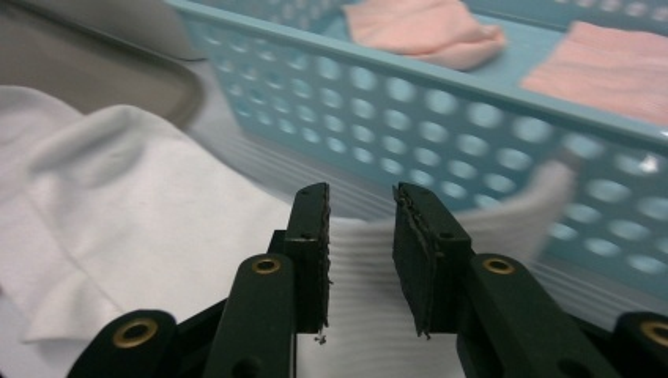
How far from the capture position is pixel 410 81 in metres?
0.117

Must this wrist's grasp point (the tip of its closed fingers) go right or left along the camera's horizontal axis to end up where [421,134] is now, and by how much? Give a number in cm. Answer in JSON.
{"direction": "right", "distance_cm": 2.6}

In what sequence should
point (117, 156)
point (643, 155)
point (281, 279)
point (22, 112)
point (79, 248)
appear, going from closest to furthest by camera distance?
point (281, 279) < point (643, 155) < point (79, 248) < point (117, 156) < point (22, 112)

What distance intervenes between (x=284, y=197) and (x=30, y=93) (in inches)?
7.91

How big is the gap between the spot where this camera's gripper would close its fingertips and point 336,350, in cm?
4.7

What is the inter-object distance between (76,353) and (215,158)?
0.107m

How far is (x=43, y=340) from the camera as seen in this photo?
0.472 feet

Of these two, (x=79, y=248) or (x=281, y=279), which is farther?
(x=79, y=248)

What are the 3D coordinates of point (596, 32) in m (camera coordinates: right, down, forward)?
(0.181, -0.108, 0.233)

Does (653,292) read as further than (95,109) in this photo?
No

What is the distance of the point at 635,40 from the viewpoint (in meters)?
0.225

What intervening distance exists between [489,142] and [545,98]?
0.025 m

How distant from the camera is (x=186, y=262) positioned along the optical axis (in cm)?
15.8

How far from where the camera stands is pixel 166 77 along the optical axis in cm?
24.3

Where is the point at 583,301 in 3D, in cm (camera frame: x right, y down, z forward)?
(10.6, 4.7, 14.3)

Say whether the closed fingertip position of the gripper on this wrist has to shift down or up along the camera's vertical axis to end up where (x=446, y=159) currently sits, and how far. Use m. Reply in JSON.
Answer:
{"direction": "up", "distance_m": 0.020}

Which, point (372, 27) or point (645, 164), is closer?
point (645, 164)

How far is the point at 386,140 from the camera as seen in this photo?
0.489 feet

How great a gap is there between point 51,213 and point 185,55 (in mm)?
139

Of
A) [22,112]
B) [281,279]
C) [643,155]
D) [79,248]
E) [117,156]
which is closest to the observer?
[281,279]

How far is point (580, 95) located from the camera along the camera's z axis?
0.634 ft

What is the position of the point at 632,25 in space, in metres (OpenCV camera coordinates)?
(0.202, -0.110, 0.228)

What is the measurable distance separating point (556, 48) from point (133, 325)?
0.937ft

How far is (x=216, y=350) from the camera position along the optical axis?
0.166ft

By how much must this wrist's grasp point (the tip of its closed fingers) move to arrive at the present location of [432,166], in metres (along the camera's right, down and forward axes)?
(0.034, -0.018, 0.034)

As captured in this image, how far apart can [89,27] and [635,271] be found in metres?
0.393

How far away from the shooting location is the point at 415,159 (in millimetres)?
150
